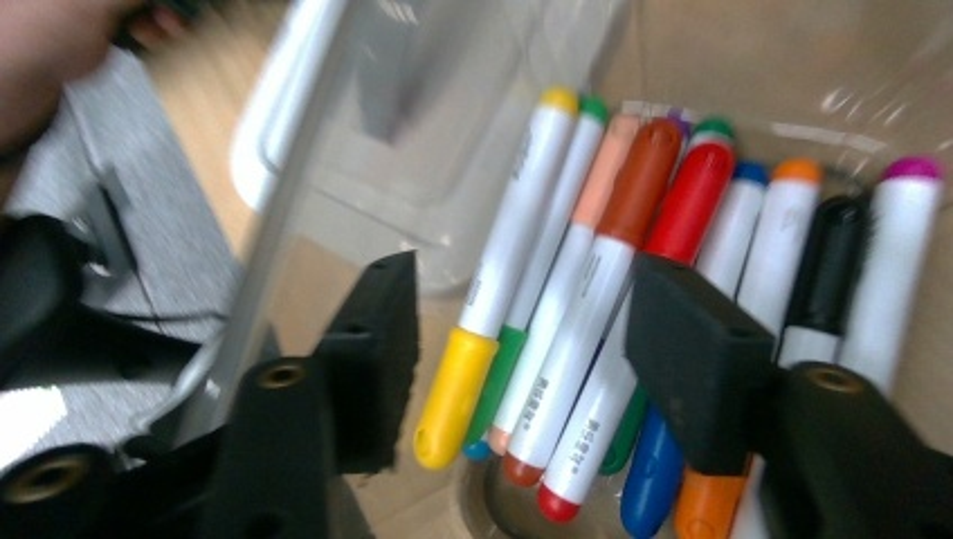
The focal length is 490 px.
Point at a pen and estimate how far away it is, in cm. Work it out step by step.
Position in the image: (468, 353)
Edge pixels: (428, 468), (560, 88)
Span in the image = sqrt((560 - 428)^2 + (468 - 88)^2) = 402 px
True span: about 15.0 cm
Distance from the camera = focal length * true span / span in the image = 490 * 15.0 / 402 = 18.3 cm
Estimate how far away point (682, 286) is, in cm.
8.6
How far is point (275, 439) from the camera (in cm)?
5.7
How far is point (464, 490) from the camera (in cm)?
20.4
